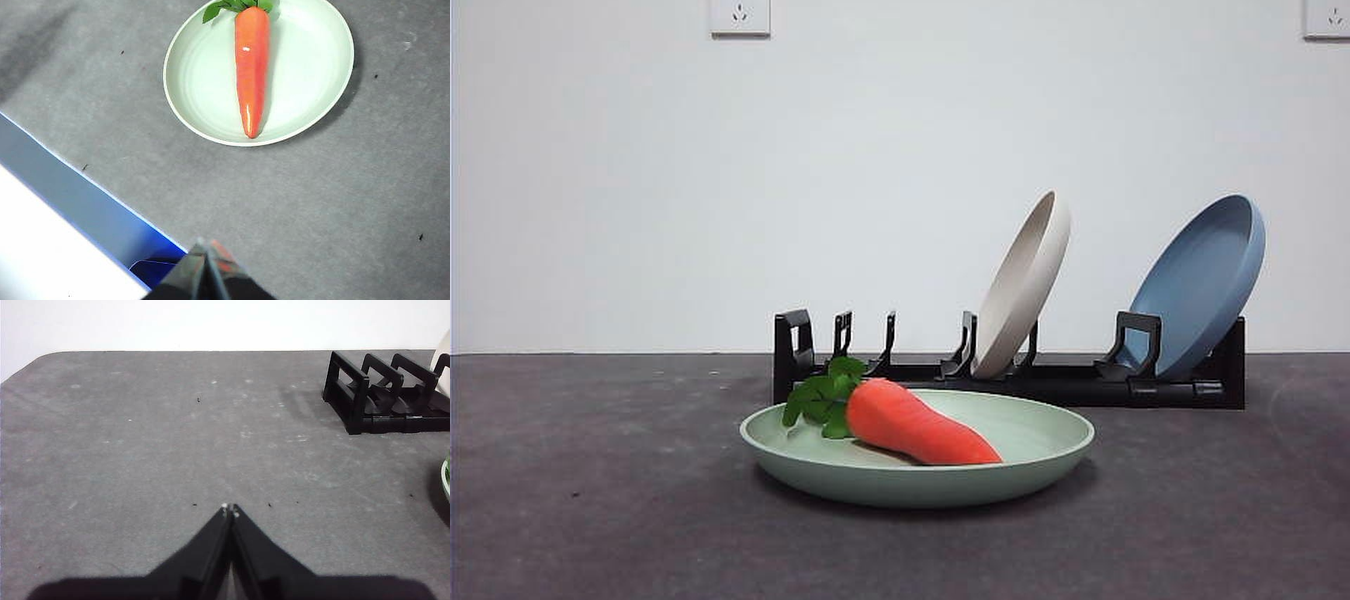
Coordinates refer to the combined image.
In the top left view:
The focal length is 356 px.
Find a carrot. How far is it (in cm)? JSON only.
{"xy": [252, 67], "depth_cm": 36.4}
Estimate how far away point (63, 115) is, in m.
0.45
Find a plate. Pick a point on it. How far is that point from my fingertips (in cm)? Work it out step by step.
Where the fingertips would meet: at (206, 250), depth ≈ 13.4 cm
Plate: at (304, 80), depth ≈ 37.8 cm
Forward = object depth − fingertip depth = 37.8 − 13.4 = 24.4 cm
Right of the fingertips ≈ 10.2 cm
Down from the fingertips ≈ -13.3 cm
Straight-line distance = √(forward² + right² + down²) = √(24.4² + 10.2² + (-13.3)²) = 29.6 cm
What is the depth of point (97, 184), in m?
0.40
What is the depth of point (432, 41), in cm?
36.0
